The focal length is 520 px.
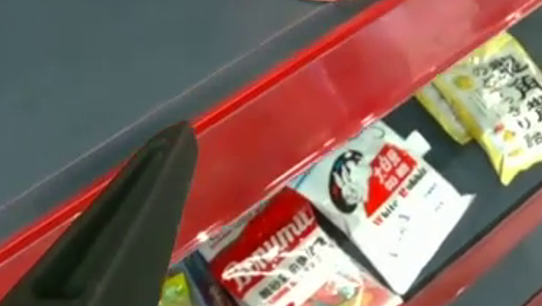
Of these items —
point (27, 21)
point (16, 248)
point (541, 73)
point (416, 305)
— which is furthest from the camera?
point (541, 73)

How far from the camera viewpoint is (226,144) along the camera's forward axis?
0.184m

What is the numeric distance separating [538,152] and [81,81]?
51.4 centimetres

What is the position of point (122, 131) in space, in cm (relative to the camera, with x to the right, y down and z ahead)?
(-4.8, -0.7, 18.1)

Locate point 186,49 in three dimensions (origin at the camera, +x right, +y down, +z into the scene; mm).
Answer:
(-29, -37, 195)

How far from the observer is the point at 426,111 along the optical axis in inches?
24.90

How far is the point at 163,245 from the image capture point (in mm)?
114

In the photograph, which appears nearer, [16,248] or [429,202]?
[16,248]

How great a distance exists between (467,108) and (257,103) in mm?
476

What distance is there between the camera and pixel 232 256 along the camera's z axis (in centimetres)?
55.7

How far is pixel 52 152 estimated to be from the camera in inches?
7.25

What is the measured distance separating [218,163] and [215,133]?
0.037 ft

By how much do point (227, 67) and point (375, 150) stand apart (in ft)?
1.342

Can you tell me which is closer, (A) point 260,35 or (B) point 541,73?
(A) point 260,35

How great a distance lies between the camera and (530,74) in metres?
0.599

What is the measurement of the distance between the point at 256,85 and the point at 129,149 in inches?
1.82

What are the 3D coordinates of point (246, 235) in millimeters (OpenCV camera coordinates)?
(-24, 90, 565)

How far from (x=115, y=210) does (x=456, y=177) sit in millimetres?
533

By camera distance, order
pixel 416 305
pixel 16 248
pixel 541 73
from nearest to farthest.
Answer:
pixel 16 248 → pixel 416 305 → pixel 541 73

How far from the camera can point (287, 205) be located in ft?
1.863

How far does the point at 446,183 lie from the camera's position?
1.828 ft

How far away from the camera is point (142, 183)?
0.110 m

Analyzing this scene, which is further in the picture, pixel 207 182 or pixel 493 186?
pixel 493 186
